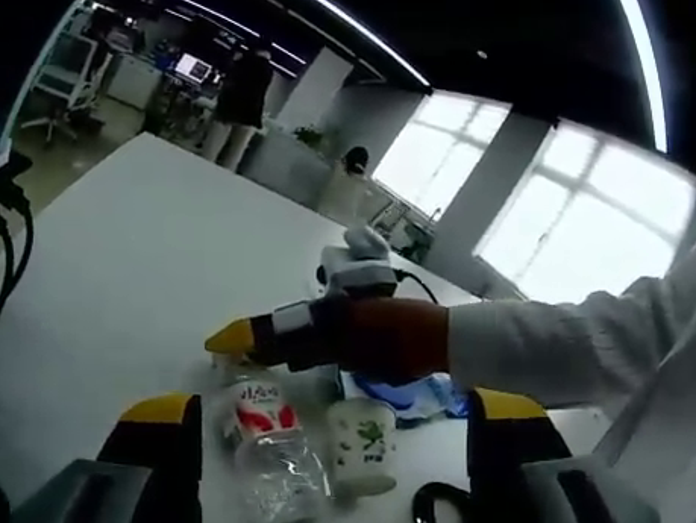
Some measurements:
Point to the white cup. [363, 444]
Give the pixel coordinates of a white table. [158, 259]
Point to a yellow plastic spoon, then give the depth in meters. The camera can't see the yellow plastic spoon from here.
